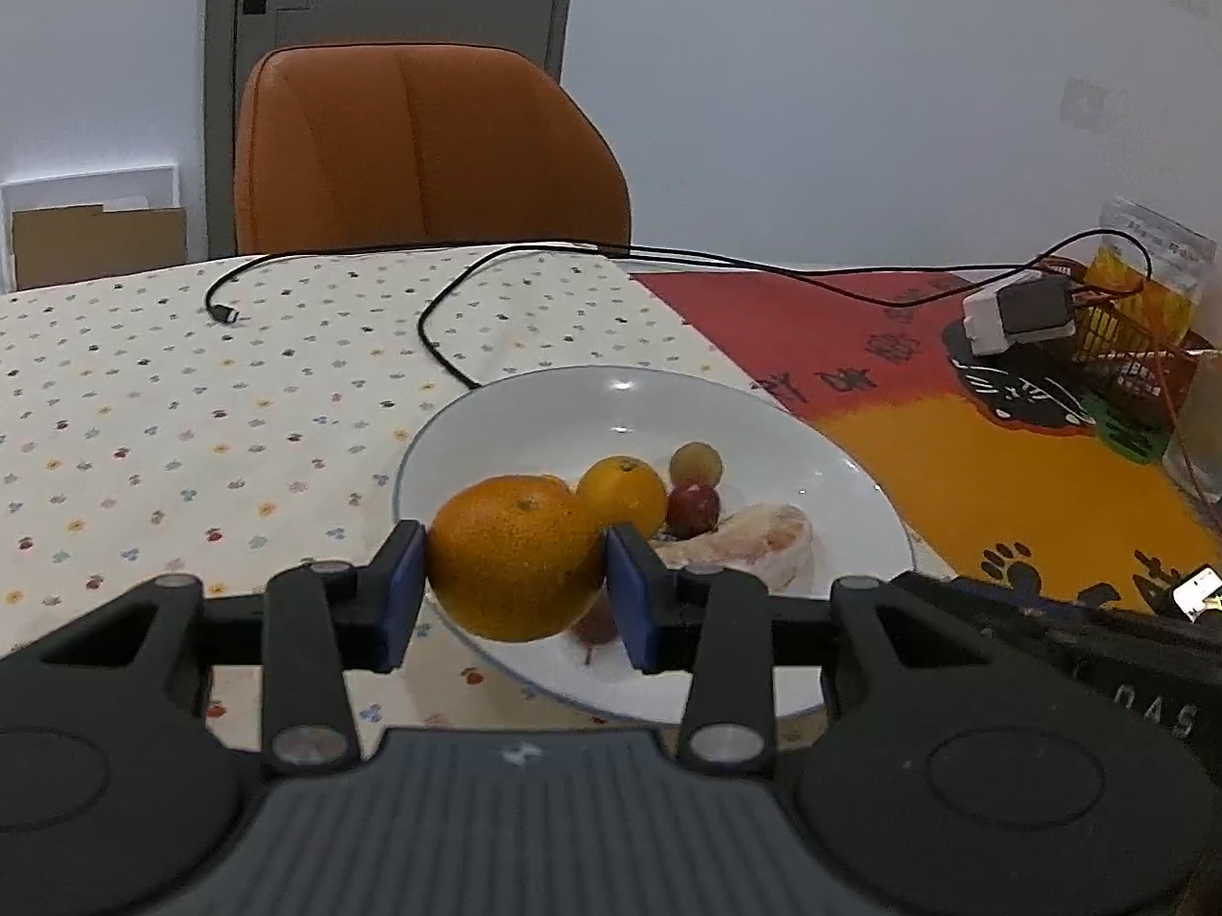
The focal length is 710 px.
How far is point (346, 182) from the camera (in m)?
0.641
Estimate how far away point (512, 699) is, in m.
0.224
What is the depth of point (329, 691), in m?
0.068
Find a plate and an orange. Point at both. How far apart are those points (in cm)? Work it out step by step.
Plate: pixel (737, 419), depth ≈ 33.9 cm
Orange: pixel (514, 557), depth ≈ 13.3 cm
Offset across the image ≈ 10.8 cm
Depth offset = 33.9 - 13.3 = 20.6 cm
Total distance = sqrt(offset across the image^2 + depth offset^2) = sqrt(10.8^2 + 20.6^2) = 23.3 cm
